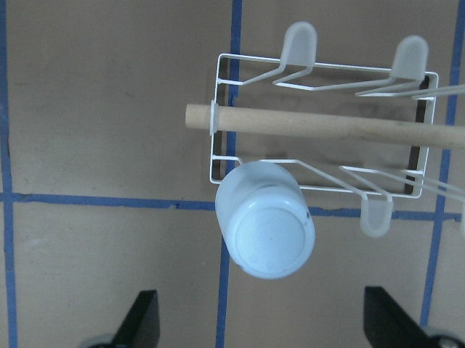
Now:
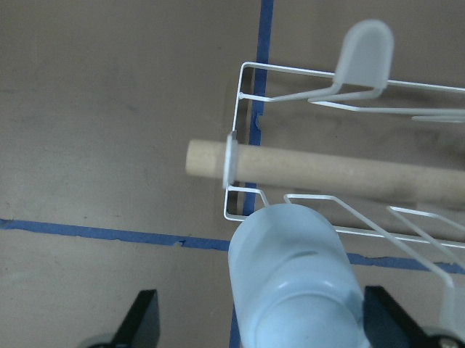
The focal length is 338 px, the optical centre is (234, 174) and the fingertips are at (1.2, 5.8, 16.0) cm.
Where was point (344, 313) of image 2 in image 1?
[296, 220]
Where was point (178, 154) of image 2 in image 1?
[170, 132]
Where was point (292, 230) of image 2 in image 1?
[260, 174]
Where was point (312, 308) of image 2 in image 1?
[274, 218]
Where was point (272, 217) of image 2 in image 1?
[246, 168]
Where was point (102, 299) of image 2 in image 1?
[110, 257]
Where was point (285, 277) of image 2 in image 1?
[255, 199]
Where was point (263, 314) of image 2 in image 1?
[241, 223]
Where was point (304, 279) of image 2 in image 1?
[268, 199]
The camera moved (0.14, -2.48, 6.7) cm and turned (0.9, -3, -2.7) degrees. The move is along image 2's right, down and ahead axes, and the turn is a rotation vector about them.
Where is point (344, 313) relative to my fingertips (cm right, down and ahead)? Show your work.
In image 1: (296, 220)
Lens distortion: small
With the camera's turn undone = (296, 220) rotated by (-0.9, 3, 2.7) degrees = (312, 229)
Parallax in y = 229 - 313 = -84 px
Pixels from centre = 229 - 174 = 55 px
Depth = (focal length * move down - pixels from centre * move ahead) / parallax = (338 * (-2.48) - 55 * 6.7) / (-84) = (-838.24 - 368.5) / (-84) = -1206.74 / (-84) = 14.4 cm
Right of the camera = (x - centre x) * depth / focal length = (344 - 234) * 14.4 / 338 = 4.7 cm
Down from the camera = (y - centre y) * depth / focal length = (313 - 174) * 14.4 / 338 = 5.9 cm
Offset = (right, down, depth) - fingertips = (4.7, 5.9, 14.4) - (1.2, 5.8, 16.0) = (3.5, 0.1, -1.6) cm
Between the fingers? maybe
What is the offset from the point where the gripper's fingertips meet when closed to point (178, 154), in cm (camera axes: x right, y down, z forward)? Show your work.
In image 1: (170, 132)
Lens distortion: small
With the camera's turn undone = (170, 132) rotated by (-0.9, 3, 2.7) degrees = (190, 135)
Parallax in y = 135 - 154 = -19 px
Pixels from centre = 135 - 174 = -39 px
Depth = (focal length * move down - pixels from centre * move ahead) / parallax = (338 * (-2.48) - (-39) * 6.7) / (-19) = (-838.24 - (-261.3)) / (-19) = -576.94 / (-19) = 30.4 cm
Right of the camera = (x - centre x) * depth / focal length = (178 - 234) * 30.4 / 338 = -5.0 cm
Down from the camera = (y - centre y) * depth / focal length = (154 - 174) * 30.4 / 338 = -1.8 cm
Offset = (right, down, depth) - fingertips = (-5.0, -1.8, 30.4) - (1.2, 5.8, 16.0) = (-6.2, -7.6, 14.4) cm
Between the fingers? no
